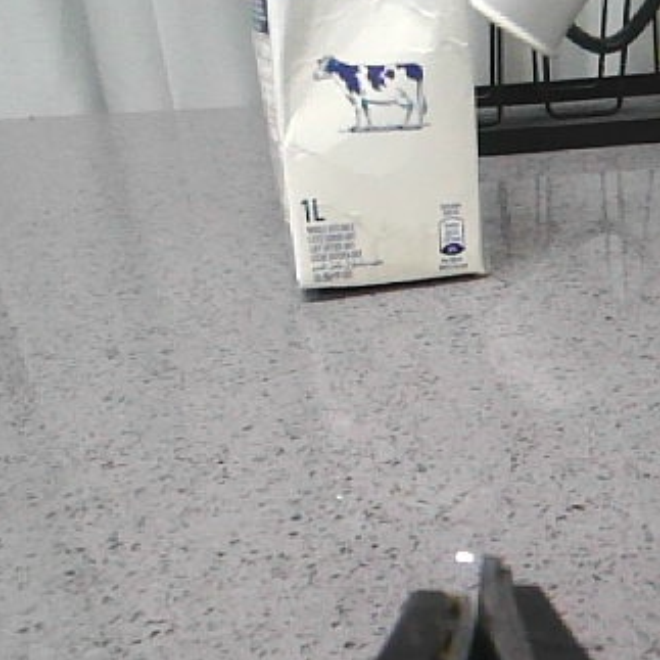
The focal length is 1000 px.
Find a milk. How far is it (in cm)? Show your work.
Location: (366, 60)
Opposite edges: (272, 135), (476, 118)
Apparent size = √((476 − 272)² + (135 − 118)²) = 205 px
Real size ≈ 7.4 cm
Depth = focal length × real size ÷ apparent size = 1000 × 7.4 ÷ 205 = 36.1 cm
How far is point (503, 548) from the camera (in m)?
0.24
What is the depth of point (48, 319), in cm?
39.5
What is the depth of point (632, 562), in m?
0.24
